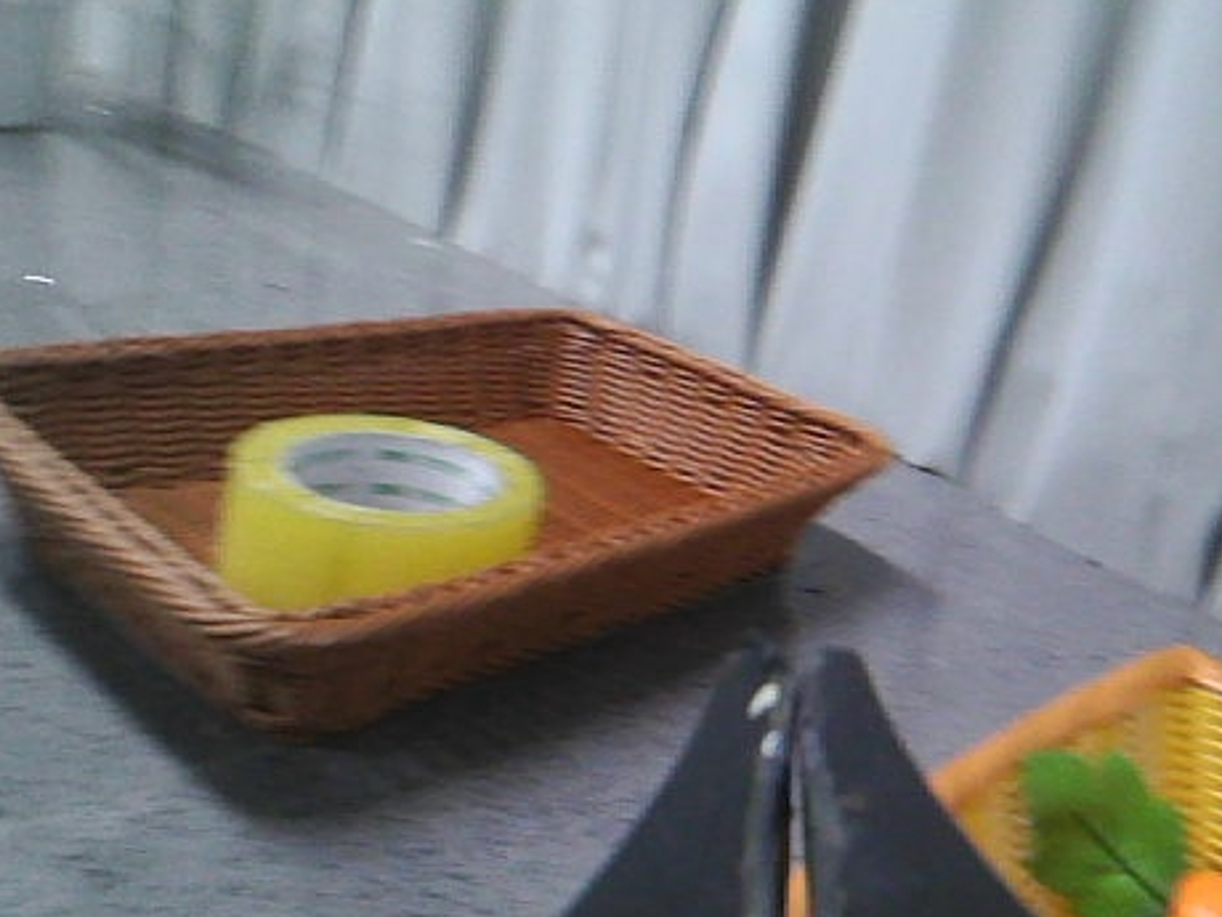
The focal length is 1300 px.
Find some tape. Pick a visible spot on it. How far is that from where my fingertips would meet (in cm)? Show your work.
Where the fingertips would meet: pixel (801, 740), depth ≈ 11.7 cm
Tape: pixel (402, 532), depth ≈ 43.9 cm
Ahead = object depth - fingertip depth = 43.9 - 11.7 = 32.2 cm
Right of the fingertips ≈ -13.2 cm
Down from the fingertips ≈ 1.7 cm
Total distance = √(ahead² + right² + down²) = √(32.2² + (-13.2)² + 1.7²) = 34.8 cm
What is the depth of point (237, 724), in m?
0.43
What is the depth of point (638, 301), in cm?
93.7
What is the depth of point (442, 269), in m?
0.99
